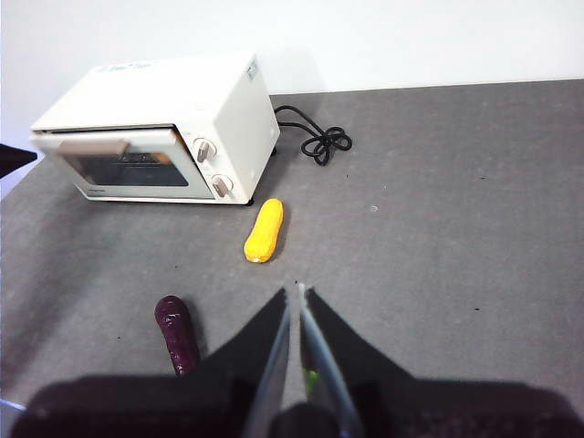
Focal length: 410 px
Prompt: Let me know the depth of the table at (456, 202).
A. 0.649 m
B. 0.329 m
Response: A

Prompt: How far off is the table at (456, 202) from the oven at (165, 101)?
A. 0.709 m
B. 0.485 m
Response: B

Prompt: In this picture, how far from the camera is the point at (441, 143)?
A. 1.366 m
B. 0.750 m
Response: B

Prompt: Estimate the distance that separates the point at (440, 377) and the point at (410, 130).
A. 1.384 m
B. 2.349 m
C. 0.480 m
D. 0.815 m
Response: C

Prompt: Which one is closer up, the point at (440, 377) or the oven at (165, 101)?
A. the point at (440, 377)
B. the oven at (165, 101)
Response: A

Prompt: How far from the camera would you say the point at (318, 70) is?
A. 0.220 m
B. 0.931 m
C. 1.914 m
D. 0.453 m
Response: B

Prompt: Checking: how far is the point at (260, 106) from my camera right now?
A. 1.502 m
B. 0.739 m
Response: B

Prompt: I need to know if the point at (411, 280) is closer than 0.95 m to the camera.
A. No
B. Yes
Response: B

